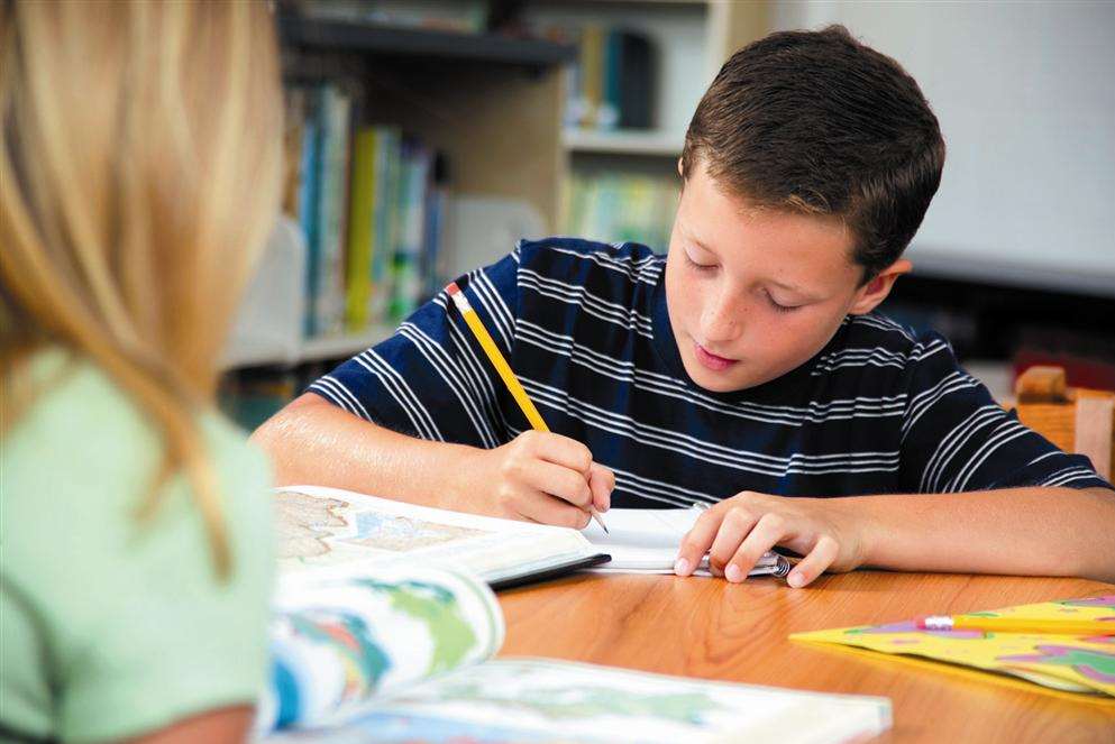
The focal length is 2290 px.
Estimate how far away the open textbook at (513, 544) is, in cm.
130.9
